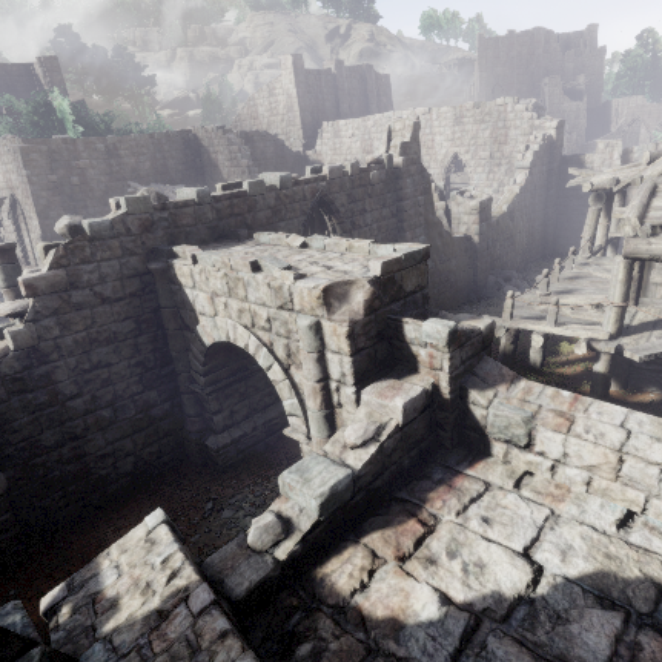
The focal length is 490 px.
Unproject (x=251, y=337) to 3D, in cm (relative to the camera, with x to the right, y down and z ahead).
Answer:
(-136, 10, 873)

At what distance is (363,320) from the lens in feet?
23.7

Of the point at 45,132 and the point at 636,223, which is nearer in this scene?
the point at 636,223

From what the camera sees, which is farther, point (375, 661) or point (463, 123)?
point (463, 123)

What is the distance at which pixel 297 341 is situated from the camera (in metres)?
7.98

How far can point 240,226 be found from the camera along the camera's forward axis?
12108 millimetres

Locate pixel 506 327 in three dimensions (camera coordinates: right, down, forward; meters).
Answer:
(4.49, -0.09, 12.21)

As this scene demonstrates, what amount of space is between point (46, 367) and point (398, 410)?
6.72 meters

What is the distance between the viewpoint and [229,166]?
3101 centimetres

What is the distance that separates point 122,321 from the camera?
408 inches

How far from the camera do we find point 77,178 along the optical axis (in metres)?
27.7

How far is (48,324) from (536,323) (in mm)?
10504

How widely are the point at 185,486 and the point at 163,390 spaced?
2.15 meters

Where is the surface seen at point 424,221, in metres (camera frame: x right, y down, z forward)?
(3.60, -4.15, 18.34)

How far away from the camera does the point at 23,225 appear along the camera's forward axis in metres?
29.6

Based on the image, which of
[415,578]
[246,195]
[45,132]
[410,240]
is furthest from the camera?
[45,132]

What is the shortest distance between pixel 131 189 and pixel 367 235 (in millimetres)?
16793

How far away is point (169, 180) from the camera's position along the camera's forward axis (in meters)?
31.8

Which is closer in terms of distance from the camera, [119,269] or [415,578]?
[415,578]

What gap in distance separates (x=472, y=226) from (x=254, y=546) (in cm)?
1822

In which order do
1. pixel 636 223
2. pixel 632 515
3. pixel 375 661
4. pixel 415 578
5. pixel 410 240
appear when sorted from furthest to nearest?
pixel 410 240 → pixel 636 223 → pixel 632 515 → pixel 415 578 → pixel 375 661

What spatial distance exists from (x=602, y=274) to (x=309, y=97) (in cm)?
3156

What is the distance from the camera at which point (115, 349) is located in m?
10.4
